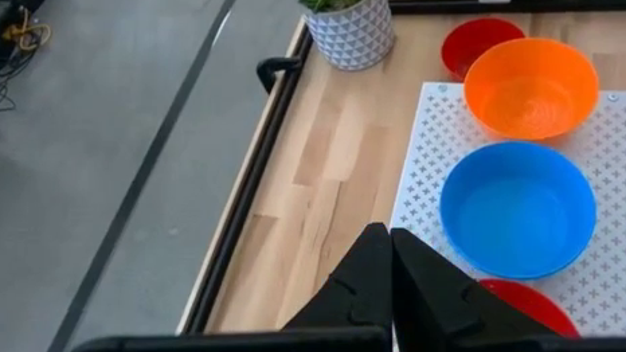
<question>Which is the far one, the blue bowl at [520, 208] or the surface at [286, 31]? Answer in a sentence.</question>
<answer>From the camera's viewpoint, the farther of the blue bowl at [520, 208] and the surface at [286, 31] is the surface at [286, 31].</answer>
<question>which is deeper the surface at [328, 294] or the surface at [39, 135]
Answer in a sentence.</question>
<answer>Seen from the camera, of the surface at [328, 294] and the surface at [39, 135] the further one is the surface at [39, 135].</answer>
<question>What distance separates the surface at [58, 55] from the camera (m)? No need to be exact. Answer in a sentence.</question>
<answer>From the look of it, the surface at [58, 55] is 2.7 m from the camera.</answer>
